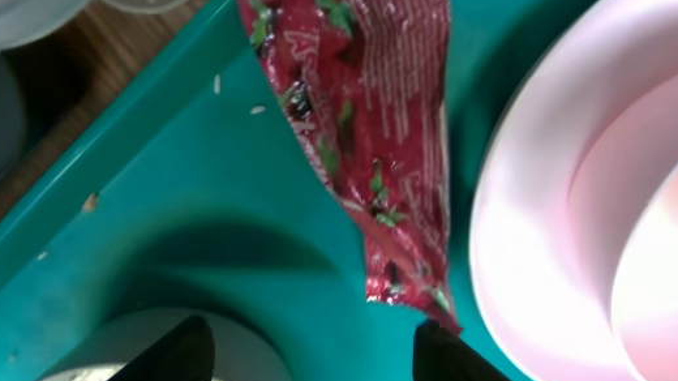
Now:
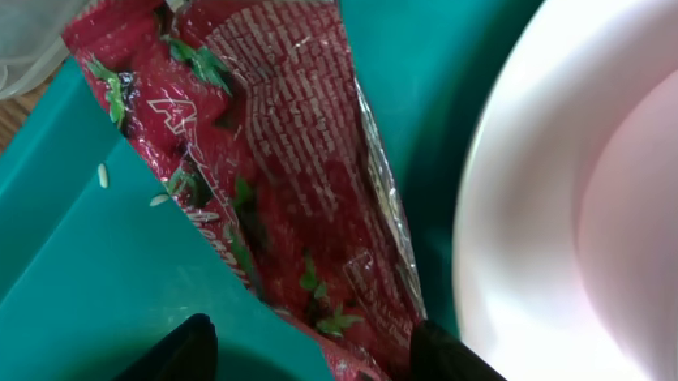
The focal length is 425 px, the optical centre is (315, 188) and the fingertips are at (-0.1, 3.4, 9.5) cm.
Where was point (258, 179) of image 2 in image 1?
[359, 104]
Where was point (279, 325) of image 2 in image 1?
[331, 219]
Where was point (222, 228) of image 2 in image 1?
[316, 137]
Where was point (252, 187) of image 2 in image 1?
[354, 109]
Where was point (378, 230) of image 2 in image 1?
[431, 156]
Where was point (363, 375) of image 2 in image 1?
[392, 264]
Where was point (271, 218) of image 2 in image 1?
[360, 134]
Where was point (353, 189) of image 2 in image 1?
[422, 122]
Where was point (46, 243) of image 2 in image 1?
[164, 131]
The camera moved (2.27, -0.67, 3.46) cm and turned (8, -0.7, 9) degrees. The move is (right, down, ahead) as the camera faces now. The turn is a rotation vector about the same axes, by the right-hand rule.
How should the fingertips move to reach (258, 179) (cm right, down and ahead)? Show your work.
In image 1: (359, 104)
Lens distortion: small
Corrected for the turn = (359, 104) rotated by (-8, 0.7, -9) degrees = (355, 158)
Shift in x = 355 − 258 = 97 px
Pixels from centre = 355 − 315 = 40 px
Depth = (focal length × move right − pixels from centre × move ahead) ÷ shift = (425 × 2.27 − 40 × 3.46) ÷ 97 = (964.75 − 138.4) ÷ 97 = 826.35 ÷ 97 = 8.5 cm
Right of the camera = (x − centre x) × depth ÷ focal length = (258 − 315) × 8.5 ÷ 425 = -1.1 cm
Down from the camera = (y − centre y) × depth ÷ focal length = (179 − 188) × 8.5 ÷ 425 = -0.2 cm
Offset = (right, down, depth) − fingertips = (-1.1, -0.2, 8.5) − (-0.1, 3.4, 9.5) = (-1.0, -3.6, -1.0) cm
Would closing now pinch that exact spot? no
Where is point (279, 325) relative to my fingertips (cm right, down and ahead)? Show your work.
In image 1: (331, 219)
Lens distortion: small
Corrected for the turn = (331, 219) rotated by (-8, 0.7, -9) degrees = (346, 276)
Shift in x = 346 − 279 = 67 px
Pixels from centre = 346 − 315 = 31 px
Depth = (focal length × move right − pixels from centre × move ahead) ÷ shift = (425 × 2.27 − 31 × 3.46) ÷ 67 = (964.75 − 107.26) ÷ 67 = 857.49 ÷ 67 = 12.8 cm
Right of the camera = (x − centre x) × depth ÷ focal length = (279 − 315) × 12.8 ÷ 425 = -1.1 cm
Down from the camera = (y − centre y) × depth ÷ focal length = (325 − 188) × 12.8 ÷ 425 = 4.1 cm
Offset = (right, down, depth) − fingertips = (-1.1, 4.1, 12.8) − (-0.1, 3.4, 9.5) = (-1.0, 0.7, 3.3) cm
Would closing now pinch that exact spot? no
